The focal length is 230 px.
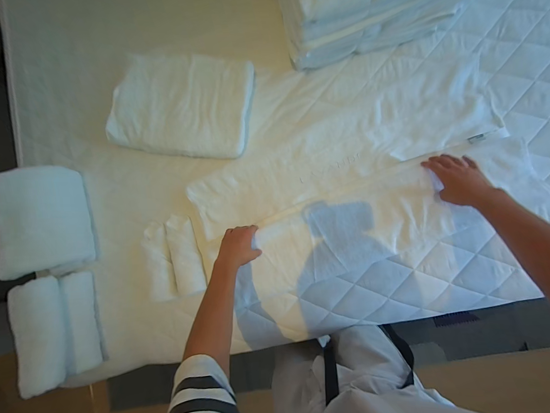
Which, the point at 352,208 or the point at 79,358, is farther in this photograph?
the point at 79,358

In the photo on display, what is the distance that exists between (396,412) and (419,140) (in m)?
0.55

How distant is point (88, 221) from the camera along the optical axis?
2.339 feet

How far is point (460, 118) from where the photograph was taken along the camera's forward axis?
1.843 feet

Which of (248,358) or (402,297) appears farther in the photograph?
(248,358)

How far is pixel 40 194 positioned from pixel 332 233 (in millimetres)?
796

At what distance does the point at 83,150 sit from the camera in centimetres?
76.5

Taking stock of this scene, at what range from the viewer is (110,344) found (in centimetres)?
70.3

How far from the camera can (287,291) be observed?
1.958ft

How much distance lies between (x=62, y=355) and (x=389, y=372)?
80.1 cm

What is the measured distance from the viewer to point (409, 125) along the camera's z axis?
58.2cm

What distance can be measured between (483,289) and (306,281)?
41.4 centimetres

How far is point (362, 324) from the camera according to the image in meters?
0.60

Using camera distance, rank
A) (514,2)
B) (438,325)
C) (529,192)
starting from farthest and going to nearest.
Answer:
1. (438,325)
2. (514,2)
3. (529,192)

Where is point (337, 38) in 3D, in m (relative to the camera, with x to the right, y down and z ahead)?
(0.145, -0.389, 0.541)

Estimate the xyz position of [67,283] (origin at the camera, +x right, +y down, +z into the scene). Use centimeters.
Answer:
(-59.5, 22.1, 67.1)

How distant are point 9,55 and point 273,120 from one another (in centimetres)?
100.7

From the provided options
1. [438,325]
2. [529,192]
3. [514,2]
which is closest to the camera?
[529,192]

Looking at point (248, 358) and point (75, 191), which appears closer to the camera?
point (75, 191)

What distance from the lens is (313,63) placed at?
60.3cm

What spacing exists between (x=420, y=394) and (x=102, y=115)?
1090 mm

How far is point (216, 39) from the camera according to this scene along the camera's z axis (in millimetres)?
732

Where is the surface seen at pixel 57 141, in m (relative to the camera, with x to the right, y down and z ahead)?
(-0.725, -0.218, 0.780)
